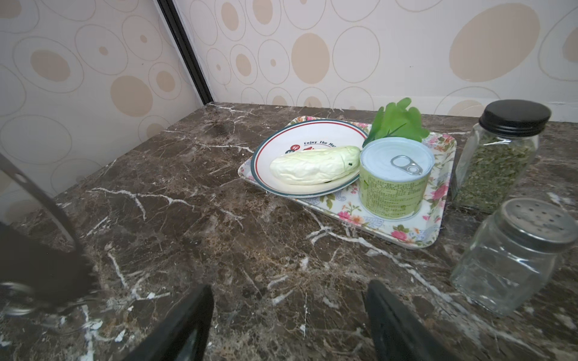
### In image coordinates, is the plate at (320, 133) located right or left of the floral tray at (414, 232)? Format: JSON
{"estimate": "left"}

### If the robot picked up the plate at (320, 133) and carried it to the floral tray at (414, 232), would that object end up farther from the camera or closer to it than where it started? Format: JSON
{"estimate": "closer"}

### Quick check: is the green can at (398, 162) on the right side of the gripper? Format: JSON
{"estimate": true}

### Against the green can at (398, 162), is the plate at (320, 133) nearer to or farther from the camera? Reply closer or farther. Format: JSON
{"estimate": "farther"}

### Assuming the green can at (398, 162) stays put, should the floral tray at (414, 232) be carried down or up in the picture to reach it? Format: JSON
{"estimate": "up"}

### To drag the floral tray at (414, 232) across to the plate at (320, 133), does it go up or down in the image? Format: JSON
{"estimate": "up"}

